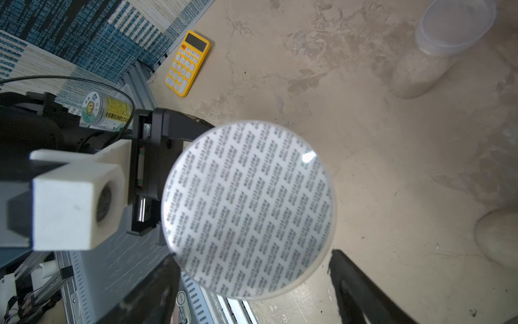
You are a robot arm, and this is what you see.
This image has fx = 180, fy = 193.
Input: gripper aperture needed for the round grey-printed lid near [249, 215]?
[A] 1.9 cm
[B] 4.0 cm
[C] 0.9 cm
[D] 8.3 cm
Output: D
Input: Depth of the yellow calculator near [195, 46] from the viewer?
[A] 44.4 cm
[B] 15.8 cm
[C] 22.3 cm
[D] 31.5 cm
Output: A
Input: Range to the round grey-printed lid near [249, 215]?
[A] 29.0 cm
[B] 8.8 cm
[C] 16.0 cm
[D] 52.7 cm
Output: B
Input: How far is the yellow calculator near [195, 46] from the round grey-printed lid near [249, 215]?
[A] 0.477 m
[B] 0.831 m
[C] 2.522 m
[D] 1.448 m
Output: A
